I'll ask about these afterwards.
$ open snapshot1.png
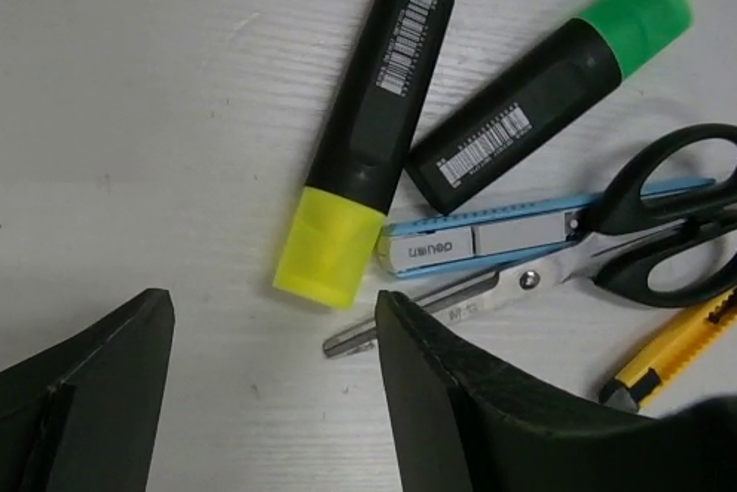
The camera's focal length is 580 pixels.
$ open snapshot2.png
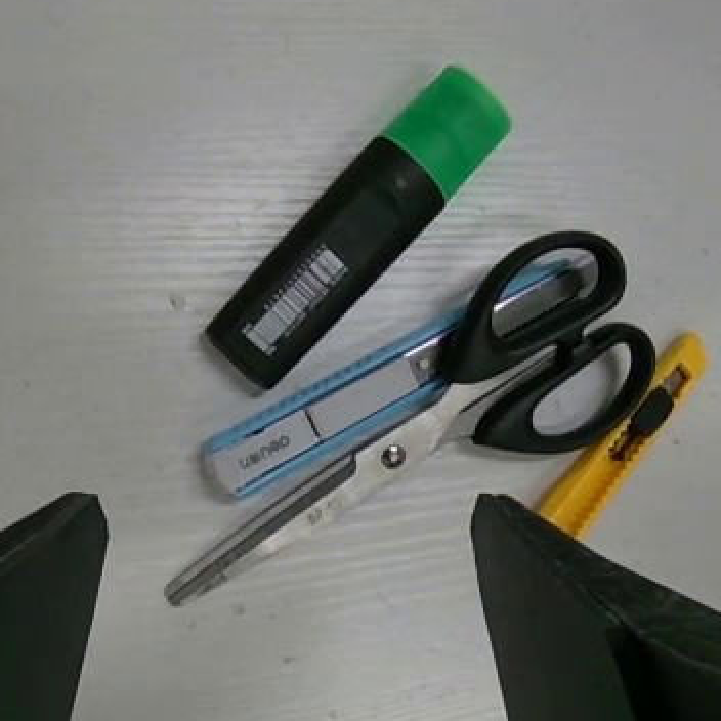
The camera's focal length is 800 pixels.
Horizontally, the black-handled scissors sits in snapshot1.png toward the right.
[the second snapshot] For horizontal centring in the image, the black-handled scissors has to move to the left.
